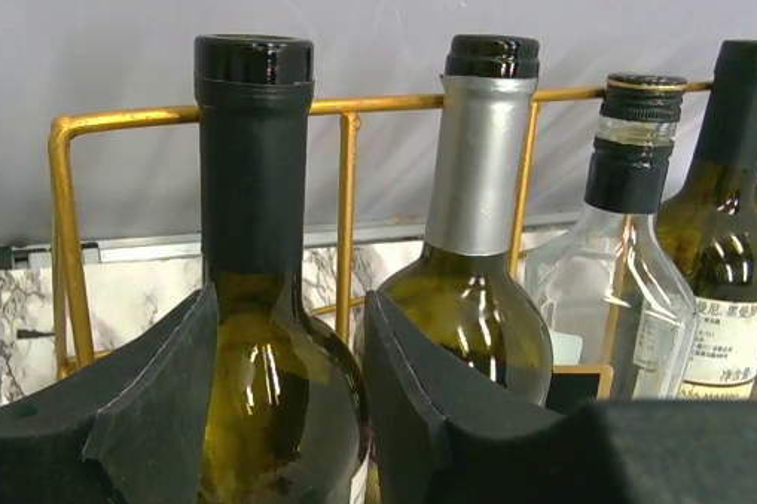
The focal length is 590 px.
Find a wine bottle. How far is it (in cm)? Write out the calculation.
Position in the image: (611, 295)
Opposite edges: (611, 76), (611, 364)
Size in pixels = 364 - 76 = 288 px
Real size ≈ 11.6 cm
Distance = focal length · real size / size in pixels = 590 · 11.6 / 288 = 23.8 cm
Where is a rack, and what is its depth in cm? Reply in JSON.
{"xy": [69, 284], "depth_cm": 15.3}
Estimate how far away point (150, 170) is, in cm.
33.3
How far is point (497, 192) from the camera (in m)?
0.189
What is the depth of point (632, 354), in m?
0.237
